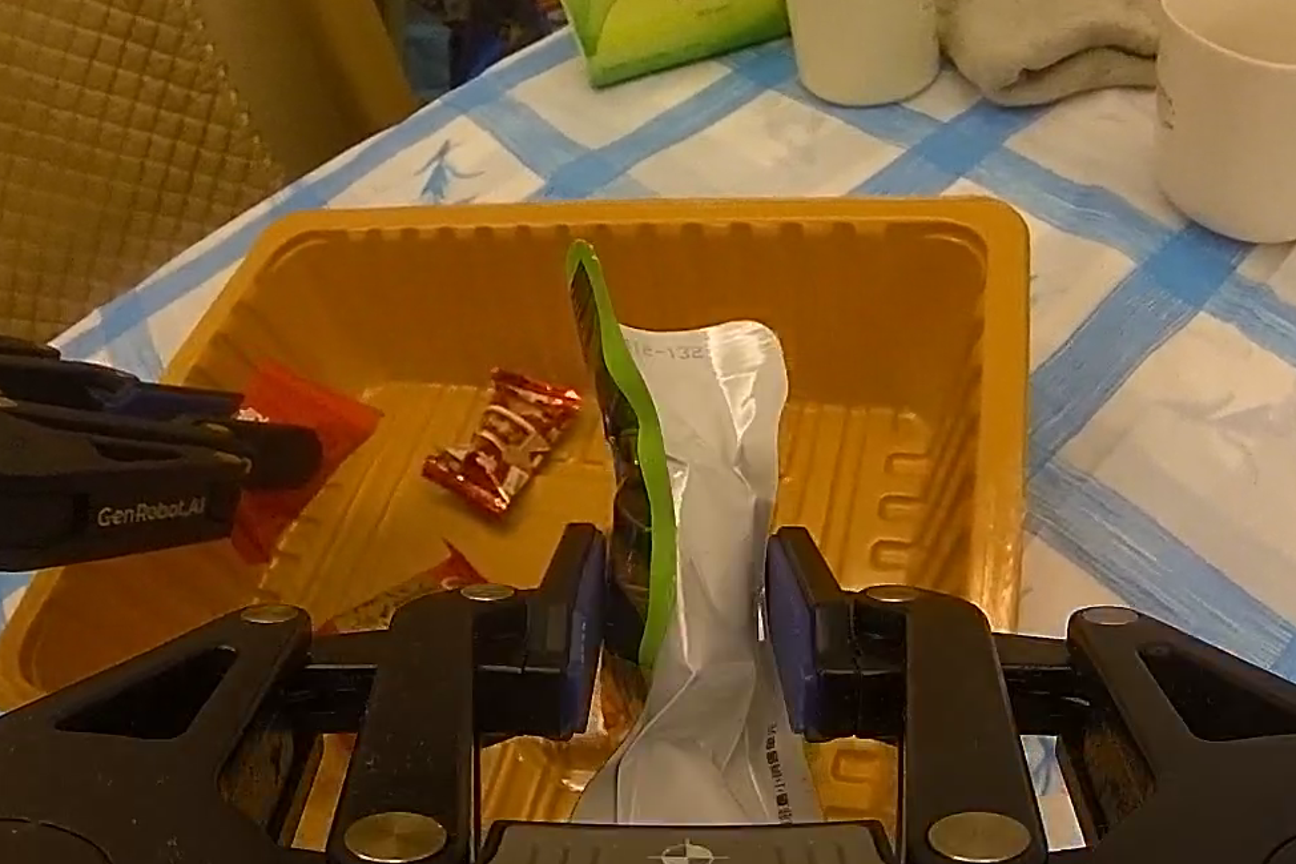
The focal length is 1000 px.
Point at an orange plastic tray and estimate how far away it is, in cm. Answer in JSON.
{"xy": [822, 224], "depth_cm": 29.0}
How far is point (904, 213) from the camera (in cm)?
28.4
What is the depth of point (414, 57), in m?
1.002
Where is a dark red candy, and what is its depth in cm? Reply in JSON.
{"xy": [500, 437], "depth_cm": 32.4}
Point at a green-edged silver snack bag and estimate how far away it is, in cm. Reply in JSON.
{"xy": [703, 457], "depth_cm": 13.6}
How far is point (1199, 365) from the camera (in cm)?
29.9
